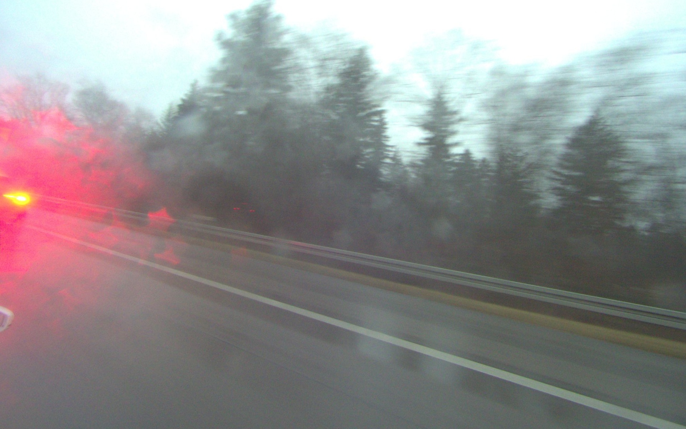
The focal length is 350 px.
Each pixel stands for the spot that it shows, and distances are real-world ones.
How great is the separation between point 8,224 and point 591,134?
10.4 metres

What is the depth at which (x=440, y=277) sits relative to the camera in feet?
29.5

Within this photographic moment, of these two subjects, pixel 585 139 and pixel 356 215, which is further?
pixel 356 215

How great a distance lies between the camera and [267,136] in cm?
1811

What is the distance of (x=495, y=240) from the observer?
86.7 ft

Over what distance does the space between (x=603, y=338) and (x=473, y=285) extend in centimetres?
264

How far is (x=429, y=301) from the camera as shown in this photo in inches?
337

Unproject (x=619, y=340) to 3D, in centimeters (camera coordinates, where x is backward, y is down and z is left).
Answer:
(-688, 218, -536)

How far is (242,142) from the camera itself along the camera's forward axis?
1941 centimetres

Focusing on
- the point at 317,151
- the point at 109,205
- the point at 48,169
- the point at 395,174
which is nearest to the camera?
the point at 48,169

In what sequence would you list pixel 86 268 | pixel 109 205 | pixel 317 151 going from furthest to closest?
pixel 109 205 > pixel 317 151 > pixel 86 268

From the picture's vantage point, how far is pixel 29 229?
8002mm

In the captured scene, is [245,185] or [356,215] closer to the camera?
[245,185]

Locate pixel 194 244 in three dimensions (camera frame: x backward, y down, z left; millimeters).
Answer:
(-13533, 743, 5755)

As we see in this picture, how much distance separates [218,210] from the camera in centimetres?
2068

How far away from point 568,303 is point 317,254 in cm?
665

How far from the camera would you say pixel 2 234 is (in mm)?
7569

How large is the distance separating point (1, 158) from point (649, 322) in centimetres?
1362

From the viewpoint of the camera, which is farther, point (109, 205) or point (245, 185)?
point (109, 205)

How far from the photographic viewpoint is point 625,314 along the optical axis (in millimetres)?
7019

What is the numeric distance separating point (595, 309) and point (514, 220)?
25.9 feet

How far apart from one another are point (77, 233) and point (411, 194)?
33.4 meters

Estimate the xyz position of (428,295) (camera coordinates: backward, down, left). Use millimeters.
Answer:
(-9147, 1769, -2185)
